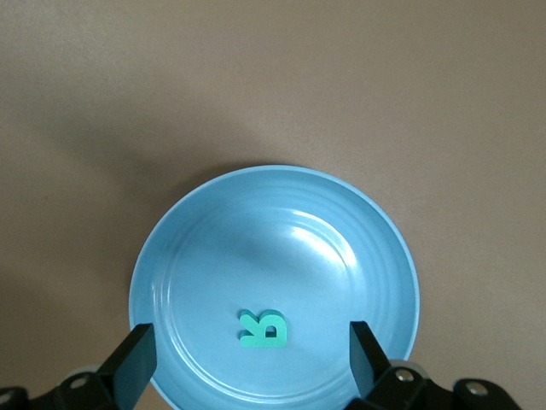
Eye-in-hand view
**Question:** quick q: the blue plate seen at (282, 231) under 500 millimeters from the cam? True or false?
**Answer:** true

**Question:** quick q: point (78, 190) under 100 millimeters from the cam? True or false?
**Answer:** false

**Question:** quick q: point (171, 260) under 410 millimeters from the cam? True or false?
**Answer:** true

